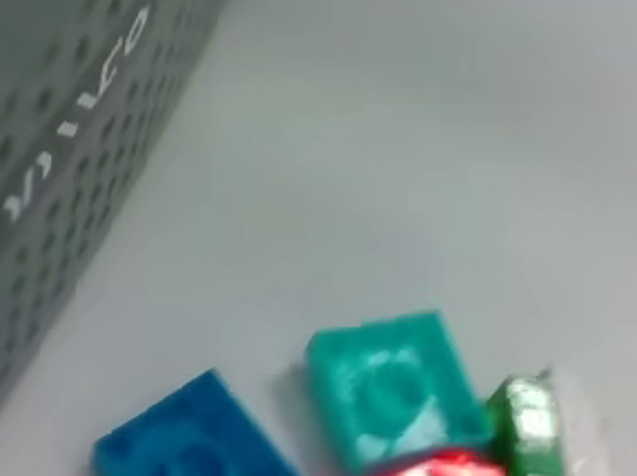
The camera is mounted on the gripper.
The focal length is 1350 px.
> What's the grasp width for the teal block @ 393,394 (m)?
0.034
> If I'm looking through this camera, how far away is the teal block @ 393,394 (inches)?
11.6
